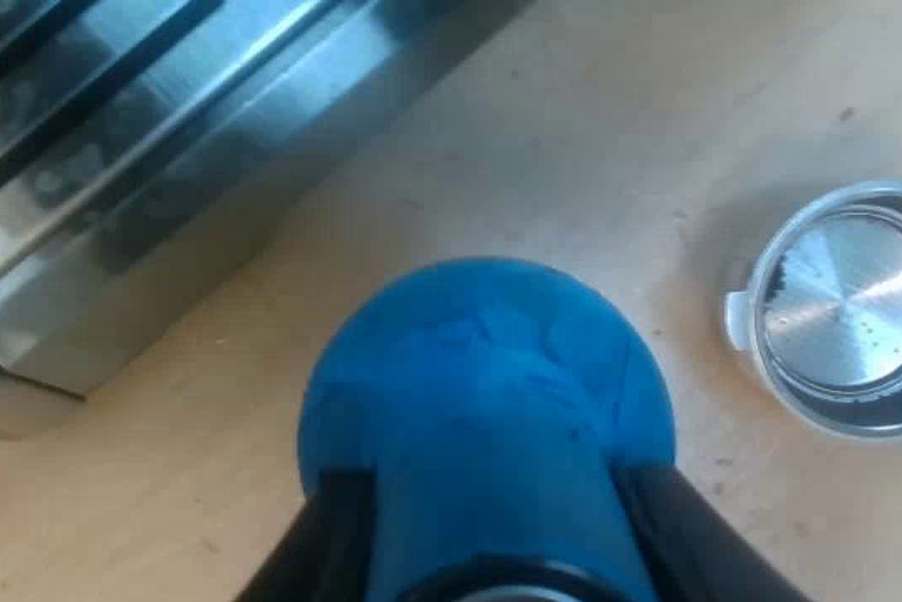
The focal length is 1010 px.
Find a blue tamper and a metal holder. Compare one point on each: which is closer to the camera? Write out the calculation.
Blue tamper: pixel (487, 398), depth ≈ 10.7 cm
Metal holder: pixel (860, 309), depth ≈ 25.2 cm
Comparison: 10.7 < 25.2
Closer: blue tamper
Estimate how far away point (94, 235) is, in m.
0.201
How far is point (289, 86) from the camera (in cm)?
20.5
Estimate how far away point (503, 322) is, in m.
0.122
